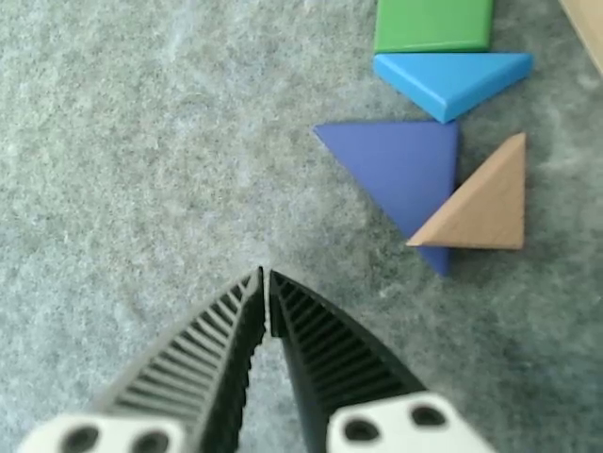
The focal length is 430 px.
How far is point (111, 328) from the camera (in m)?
0.153
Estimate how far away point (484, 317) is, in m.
0.124
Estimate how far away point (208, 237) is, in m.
0.146
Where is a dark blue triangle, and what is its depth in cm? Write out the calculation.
Location: (400, 169)
Edge pixels: (360, 184), (431, 121)
Size in the image = √((431 − 360)² + (184 − 121)²) = 95 px
Actual size ≈ 2.7 cm
Depth = focal length × actual size ÷ size in the image = 430 × 2.7 ÷ 95 = 12.2 cm
